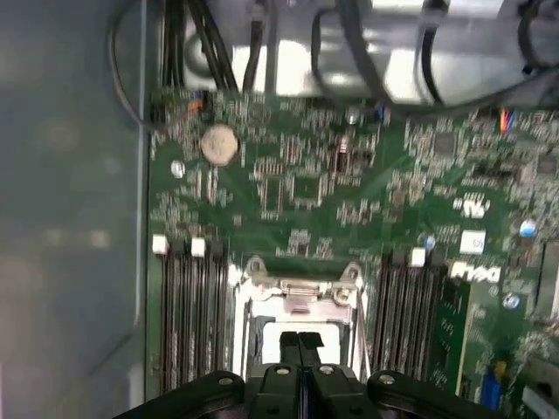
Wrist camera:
Q1. Quick check: how far is the spot at pixel (114, 404) from the spot at pixel (472, 352), in cm?
A1. 20cm

Q2. Is the spot at pixel (121, 323) out past 23cm from the camera?
A2. no

Q3. Where along the depth axis is the spot at pixel (114, 404), counting from the camera, in cm?
A3. 18cm

Q4. how far away is the spot at pixel (316, 152) from the camera in this shot
[cm]
A4. 19cm

Q5. Depth of the spot at pixel (352, 261) minus depth of the spot at pixel (99, 354), in cm?
A5. 4cm

